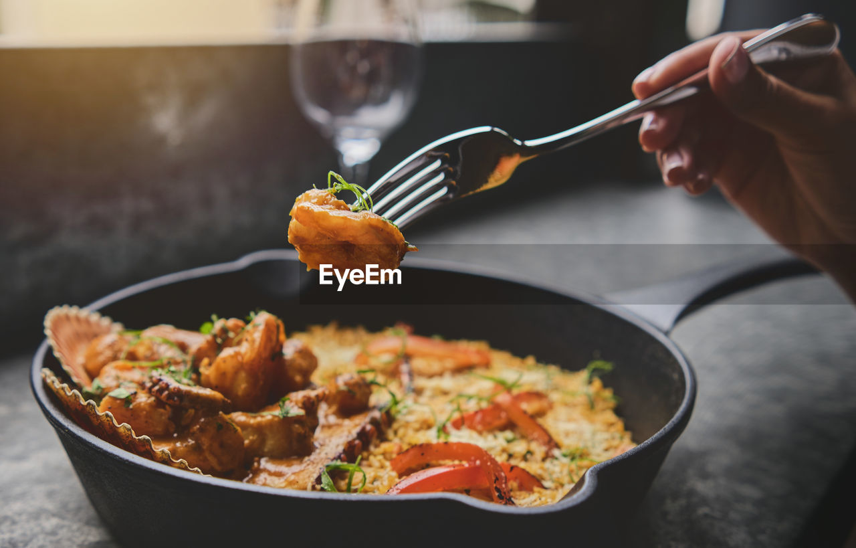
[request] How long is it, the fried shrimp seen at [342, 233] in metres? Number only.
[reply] 0.045
